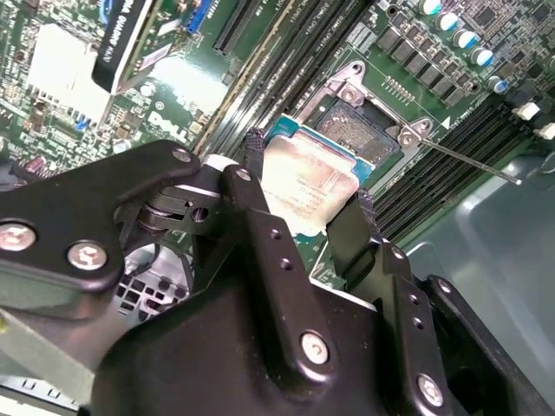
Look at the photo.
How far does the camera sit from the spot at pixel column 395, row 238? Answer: 25.8 centimeters
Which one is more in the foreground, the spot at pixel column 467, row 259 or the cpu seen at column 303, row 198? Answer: The cpu seen at column 303, row 198
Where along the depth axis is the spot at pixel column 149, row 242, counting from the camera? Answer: 10.0 centimeters
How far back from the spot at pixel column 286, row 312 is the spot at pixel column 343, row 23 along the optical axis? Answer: 11.4 centimeters
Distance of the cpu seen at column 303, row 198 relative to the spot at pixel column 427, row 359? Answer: 8.6 centimeters
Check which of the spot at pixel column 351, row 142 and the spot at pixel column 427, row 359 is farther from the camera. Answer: The spot at pixel column 351, row 142
